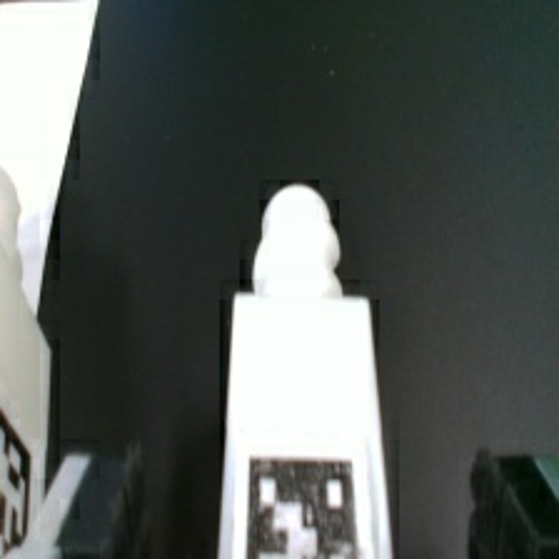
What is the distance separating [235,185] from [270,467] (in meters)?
0.079

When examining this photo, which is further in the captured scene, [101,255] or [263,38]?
[263,38]

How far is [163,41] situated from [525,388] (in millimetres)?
154

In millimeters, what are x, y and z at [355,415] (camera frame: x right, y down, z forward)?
(14, 16, 79)

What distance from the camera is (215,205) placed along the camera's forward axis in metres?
0.138

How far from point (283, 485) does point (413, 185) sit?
0.094 m

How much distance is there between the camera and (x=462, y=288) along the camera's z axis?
128 mm

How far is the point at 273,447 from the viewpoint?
2.97 inches

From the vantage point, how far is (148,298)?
0.124 meters

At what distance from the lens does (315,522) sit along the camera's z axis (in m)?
0.070

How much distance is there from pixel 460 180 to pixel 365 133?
36 mm

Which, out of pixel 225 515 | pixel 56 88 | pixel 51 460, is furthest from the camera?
pixel 56 88

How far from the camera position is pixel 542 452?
10.9 cm

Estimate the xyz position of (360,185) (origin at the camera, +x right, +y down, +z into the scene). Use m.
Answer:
(0.028, -0.018, 0.143)

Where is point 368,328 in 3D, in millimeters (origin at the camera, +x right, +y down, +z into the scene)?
(19, 7, 87)

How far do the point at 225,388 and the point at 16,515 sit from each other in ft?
0.168

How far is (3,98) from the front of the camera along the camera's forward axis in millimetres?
154

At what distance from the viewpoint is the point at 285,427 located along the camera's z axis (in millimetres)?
77

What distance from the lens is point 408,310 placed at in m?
0.125

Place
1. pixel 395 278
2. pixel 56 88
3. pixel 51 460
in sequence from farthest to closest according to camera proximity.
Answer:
pixel 56 88, pixel 395 278, pixel 51 460

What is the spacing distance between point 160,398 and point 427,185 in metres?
0.100

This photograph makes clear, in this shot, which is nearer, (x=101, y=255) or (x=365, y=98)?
(x=101, y=255)

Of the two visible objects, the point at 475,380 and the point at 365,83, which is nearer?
the point at 475,380
